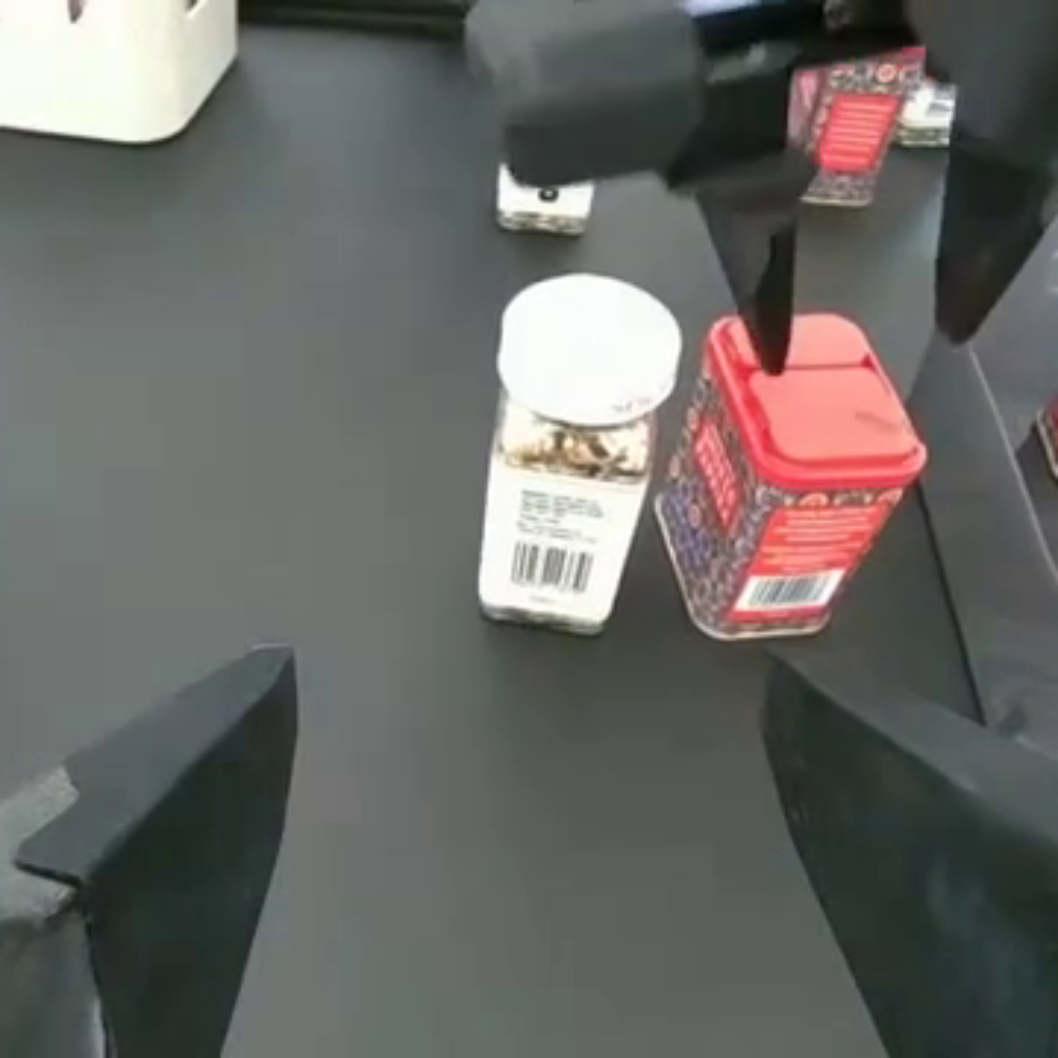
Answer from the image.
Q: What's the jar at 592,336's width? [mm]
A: 41 mm.
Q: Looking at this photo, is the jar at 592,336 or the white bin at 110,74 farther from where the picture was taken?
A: The white bin.
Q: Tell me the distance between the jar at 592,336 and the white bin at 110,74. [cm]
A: 33.4 cm.
